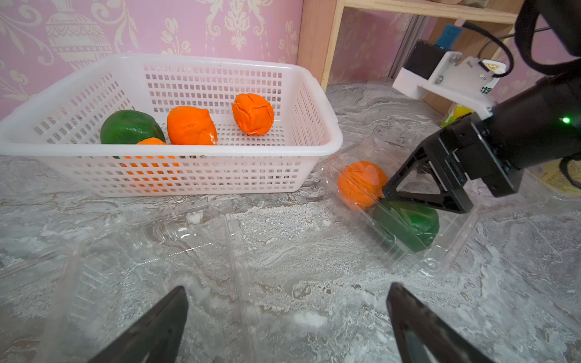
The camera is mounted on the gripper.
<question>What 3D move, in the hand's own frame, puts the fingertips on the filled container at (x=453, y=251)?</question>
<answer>22.1 cm to the right, 11.7 cm down and 13.9 cm forward</answer>
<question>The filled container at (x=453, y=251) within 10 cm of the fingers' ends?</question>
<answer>no</answer>
